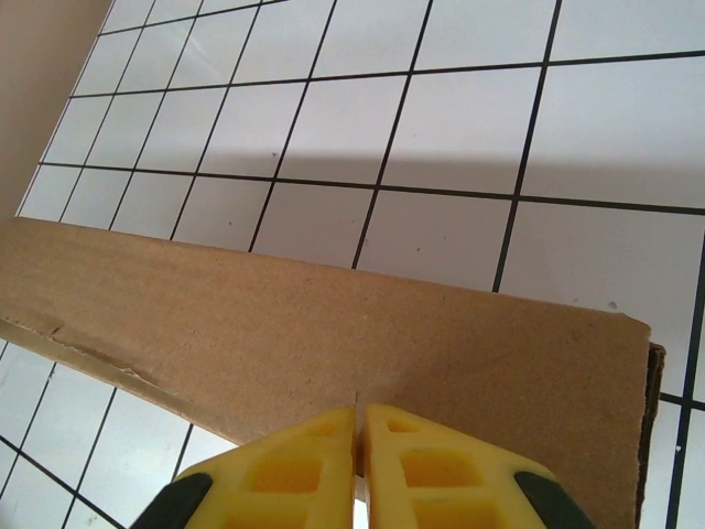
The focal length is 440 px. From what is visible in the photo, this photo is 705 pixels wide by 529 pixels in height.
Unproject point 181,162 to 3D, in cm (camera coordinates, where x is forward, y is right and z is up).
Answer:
(43.8, -17.3, 10.8)

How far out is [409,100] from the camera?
33.5 centimetres

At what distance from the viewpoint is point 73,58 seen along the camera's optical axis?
633 mm

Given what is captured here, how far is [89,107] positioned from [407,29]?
0.433 metres

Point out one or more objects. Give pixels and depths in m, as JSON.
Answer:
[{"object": "box", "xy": [331, 320], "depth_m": 0.118}]

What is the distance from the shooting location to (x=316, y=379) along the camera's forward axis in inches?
4.40

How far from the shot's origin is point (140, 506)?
33.3 cm

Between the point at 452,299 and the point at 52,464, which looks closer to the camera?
the point at 452,299

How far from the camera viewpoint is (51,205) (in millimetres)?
527

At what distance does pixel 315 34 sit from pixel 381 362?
38.6 cm

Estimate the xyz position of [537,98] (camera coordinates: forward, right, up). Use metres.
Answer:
(0.289, 0.124, 0.114)

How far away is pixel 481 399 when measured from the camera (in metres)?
0.095

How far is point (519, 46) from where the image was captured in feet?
1.007

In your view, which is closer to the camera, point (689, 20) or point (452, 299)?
point (452, 299)

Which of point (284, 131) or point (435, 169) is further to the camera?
point (284, 131)

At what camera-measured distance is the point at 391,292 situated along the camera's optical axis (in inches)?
4.56

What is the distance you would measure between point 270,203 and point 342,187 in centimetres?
6.8

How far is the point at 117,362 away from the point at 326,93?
0.303 metres
